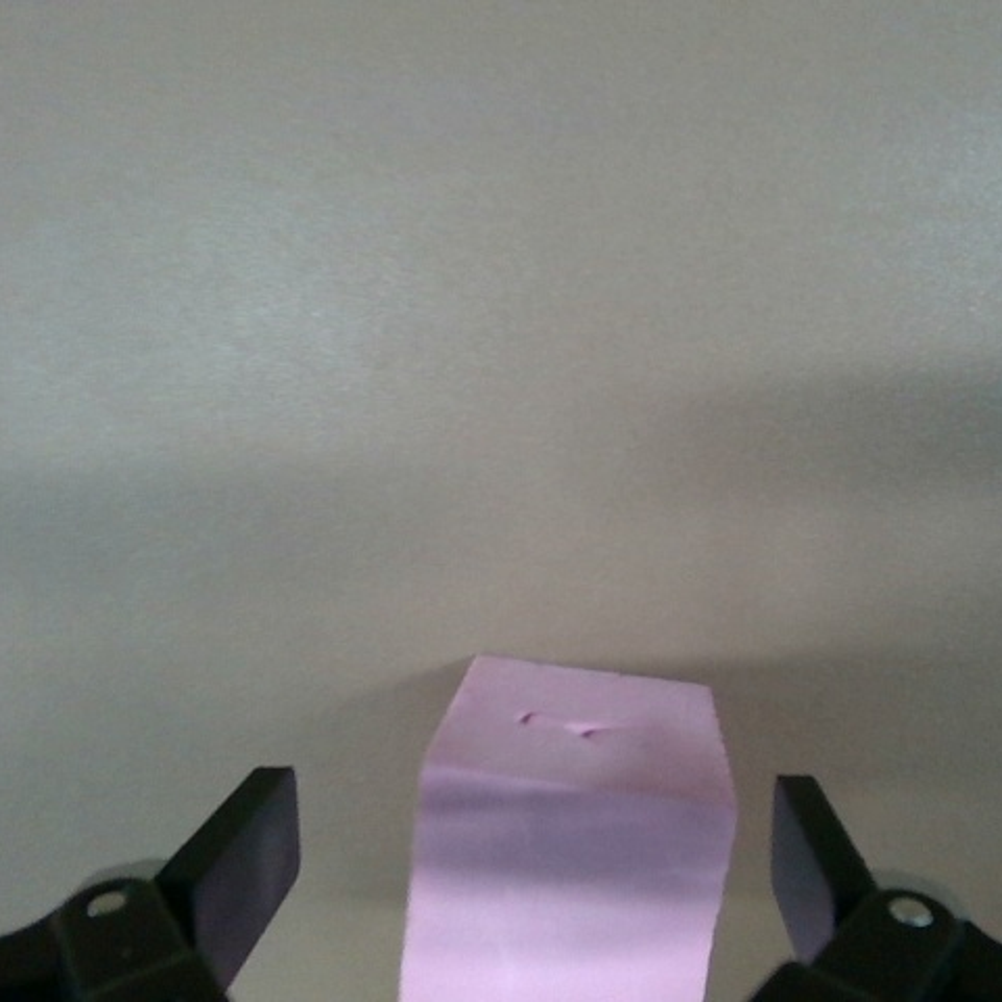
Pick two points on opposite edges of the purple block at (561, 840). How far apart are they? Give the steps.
Actual size ≈ 6.2 cm
Opposite edges: (415, 826), (727, 856)
Size in pixels = √((727 − 415)² + (856 − 826)²) = 313 px
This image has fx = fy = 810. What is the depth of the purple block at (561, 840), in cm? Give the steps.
Depth = focal length × actual size ÷ size in pixels = 810 × 6.2 ÷ 313 = 16.0 cm
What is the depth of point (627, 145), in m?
0.191
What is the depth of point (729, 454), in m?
0.202
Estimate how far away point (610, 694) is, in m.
0.201
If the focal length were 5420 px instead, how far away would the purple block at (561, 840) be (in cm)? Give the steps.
Depth = focal length × actual size ÷ size in pixels = 5420 × 6.2 ÷ 313 = 107.4 cm
